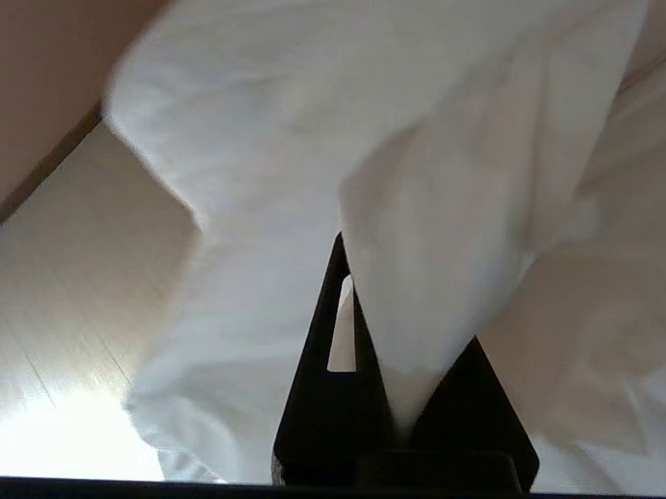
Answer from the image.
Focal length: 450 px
**Question:** I want the depth gap: how far behind the spot at (607, 274) is the spot at (100, 249), in meters?
**Answer:** roughly 1.03 m

**Question:** I want the depth gap: how far behind the spot at (629, 355) is the light wooden floor at (32, 312), in meters?
**Answer:** roughly 1.08 m

**Question:** I want the depth gap: how far behind the spot at (275, 70) is the spot at (41, 459), in meters?
**Answer:** roughly 0.87 m

